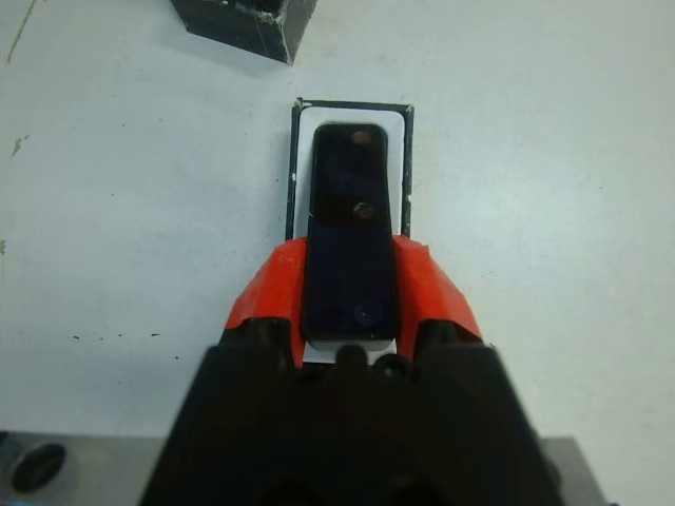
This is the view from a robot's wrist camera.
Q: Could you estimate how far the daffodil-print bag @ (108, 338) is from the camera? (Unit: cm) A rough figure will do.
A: This photo doesn't show any daffodil-print bag.
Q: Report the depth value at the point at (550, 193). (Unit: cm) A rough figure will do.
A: That's 14 cm.
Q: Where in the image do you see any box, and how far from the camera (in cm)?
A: (293, 158), 12 cm
